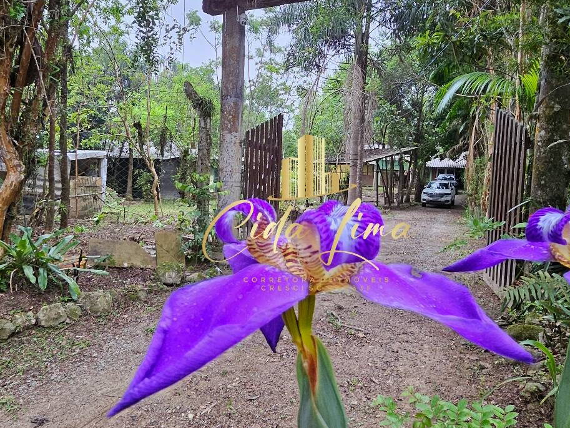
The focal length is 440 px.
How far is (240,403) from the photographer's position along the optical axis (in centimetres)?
254

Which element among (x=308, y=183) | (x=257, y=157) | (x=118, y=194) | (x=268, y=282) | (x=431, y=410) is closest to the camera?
(x=268, y=282)

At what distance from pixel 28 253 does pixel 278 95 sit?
22.4 meters

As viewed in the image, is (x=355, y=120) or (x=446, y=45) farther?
(x=355, y=120)

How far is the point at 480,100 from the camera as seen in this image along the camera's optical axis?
6.90 m

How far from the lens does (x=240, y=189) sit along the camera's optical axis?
5736 mm

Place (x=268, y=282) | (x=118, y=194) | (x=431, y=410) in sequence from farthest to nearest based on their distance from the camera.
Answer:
(x=118, y=194), (x=431, y=410), (x=268, y=282)

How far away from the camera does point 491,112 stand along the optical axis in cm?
759

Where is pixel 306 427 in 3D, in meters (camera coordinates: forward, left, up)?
(0.51, -0.03, -0.25)

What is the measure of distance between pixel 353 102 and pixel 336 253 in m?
11.0

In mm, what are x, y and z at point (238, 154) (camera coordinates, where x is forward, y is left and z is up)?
(5578, 565, 763)

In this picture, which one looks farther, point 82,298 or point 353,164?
point 353,164

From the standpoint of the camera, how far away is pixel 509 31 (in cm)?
604

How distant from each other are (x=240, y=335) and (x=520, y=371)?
2702 millimetres

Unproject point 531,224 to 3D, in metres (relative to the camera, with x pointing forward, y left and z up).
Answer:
(0.68, -0.40, -0.02)

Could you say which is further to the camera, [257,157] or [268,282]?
[257,157]

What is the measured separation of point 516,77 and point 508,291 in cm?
369

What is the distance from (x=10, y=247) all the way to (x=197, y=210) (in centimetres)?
217

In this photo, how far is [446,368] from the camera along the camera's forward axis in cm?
285

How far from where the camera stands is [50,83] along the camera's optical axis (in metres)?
4.79

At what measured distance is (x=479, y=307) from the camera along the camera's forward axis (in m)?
0.52

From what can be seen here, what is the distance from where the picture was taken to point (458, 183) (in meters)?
20.5

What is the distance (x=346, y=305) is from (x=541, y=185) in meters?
2.08
